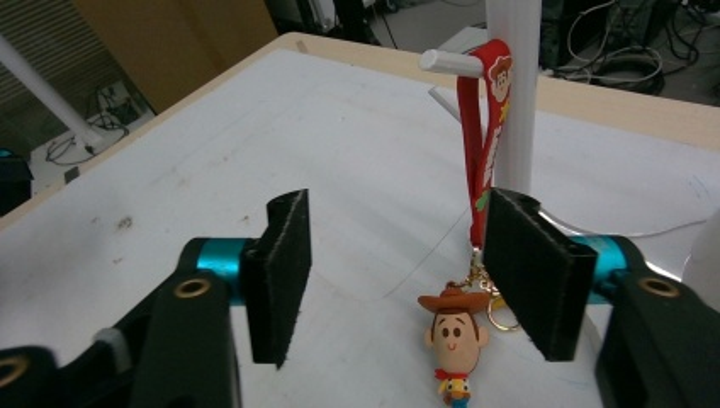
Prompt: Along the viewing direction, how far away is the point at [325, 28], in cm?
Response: Approx. 158.4 cm

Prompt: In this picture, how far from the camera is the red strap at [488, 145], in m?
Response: Approx. 0.163 m

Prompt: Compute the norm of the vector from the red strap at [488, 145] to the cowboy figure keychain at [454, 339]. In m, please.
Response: Approx. 0.104 m

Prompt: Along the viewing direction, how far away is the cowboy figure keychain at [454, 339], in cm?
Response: Approx. 19.7 cm

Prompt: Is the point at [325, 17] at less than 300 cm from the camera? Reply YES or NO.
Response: YES

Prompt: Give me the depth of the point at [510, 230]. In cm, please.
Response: Approx. 9.0 cm

